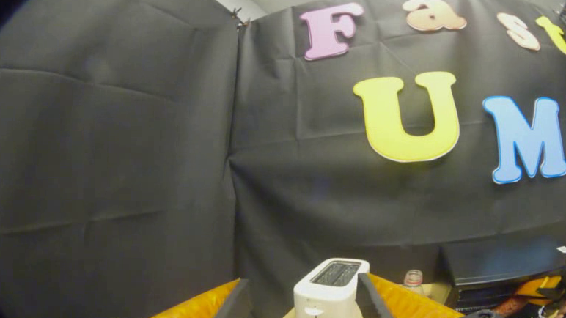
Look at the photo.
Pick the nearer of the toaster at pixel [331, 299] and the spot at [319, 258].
the toaster at pixel [331, 299]

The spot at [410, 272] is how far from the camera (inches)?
I'd estimate 13.2 in.

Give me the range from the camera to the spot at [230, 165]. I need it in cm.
I'd say 93.4 cm.

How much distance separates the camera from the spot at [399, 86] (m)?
Looks like 0.702 m.

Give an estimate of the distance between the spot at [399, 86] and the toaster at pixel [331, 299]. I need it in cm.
roughly 74.6 cm

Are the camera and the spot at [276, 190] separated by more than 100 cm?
Nope.

